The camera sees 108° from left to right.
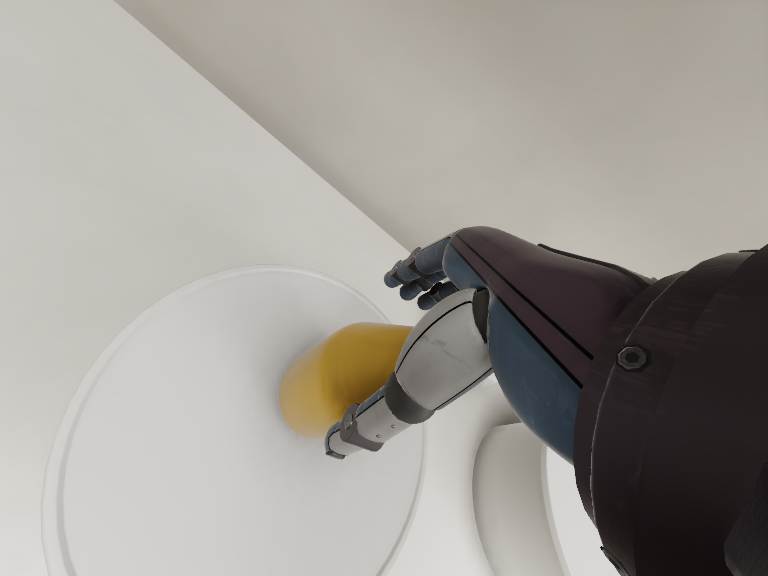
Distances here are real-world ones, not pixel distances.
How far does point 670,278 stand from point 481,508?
505 millimetres

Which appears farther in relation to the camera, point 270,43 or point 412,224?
point 412,224

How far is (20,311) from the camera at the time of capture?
239 mm

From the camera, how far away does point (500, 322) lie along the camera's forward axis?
0.06 metres

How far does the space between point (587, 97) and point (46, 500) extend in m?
0.79

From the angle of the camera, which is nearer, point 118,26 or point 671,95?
point 118,26

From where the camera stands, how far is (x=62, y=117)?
0.32 m

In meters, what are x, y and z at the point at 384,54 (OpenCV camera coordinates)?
(0.001, -0.459, 0.545)

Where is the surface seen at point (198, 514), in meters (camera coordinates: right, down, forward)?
(-0.108, 0.131, 0.161)

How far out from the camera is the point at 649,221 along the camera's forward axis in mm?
615

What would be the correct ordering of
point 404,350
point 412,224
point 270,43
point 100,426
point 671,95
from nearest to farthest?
1. point 404,350
2. point 100,426
3. point 671,95
4. point 270,43
5. point 412,224

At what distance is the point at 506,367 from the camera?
0.207ft

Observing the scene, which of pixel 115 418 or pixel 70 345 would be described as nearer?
pixel 115 418

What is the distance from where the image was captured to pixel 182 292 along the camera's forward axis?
20.2 cm

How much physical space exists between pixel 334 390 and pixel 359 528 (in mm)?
137

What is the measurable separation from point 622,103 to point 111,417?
783 mm

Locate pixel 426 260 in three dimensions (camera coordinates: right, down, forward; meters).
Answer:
(0.021, -0.014, 0.137)

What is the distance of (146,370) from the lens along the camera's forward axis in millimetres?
174

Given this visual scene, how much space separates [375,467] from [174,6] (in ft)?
3.09

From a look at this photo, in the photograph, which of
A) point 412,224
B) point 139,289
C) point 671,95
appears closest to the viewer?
point 139,289

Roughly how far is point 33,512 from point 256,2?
0.80m

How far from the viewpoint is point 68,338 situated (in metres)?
0.25

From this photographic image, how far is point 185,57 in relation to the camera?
2.160ft
